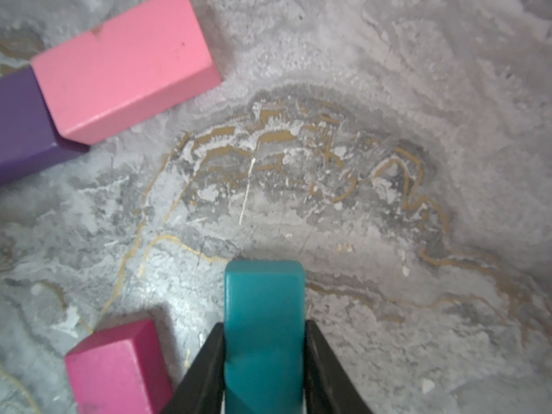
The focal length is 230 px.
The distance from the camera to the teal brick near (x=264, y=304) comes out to 8.1 cm.
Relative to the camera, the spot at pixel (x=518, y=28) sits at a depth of 9.4 cm.
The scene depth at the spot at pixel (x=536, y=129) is 9.6 cm.
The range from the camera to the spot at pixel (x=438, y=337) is 10.0 cm.
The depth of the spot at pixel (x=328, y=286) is 9.8 cm.
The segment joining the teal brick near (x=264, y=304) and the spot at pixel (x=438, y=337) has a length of 7.7 cm.
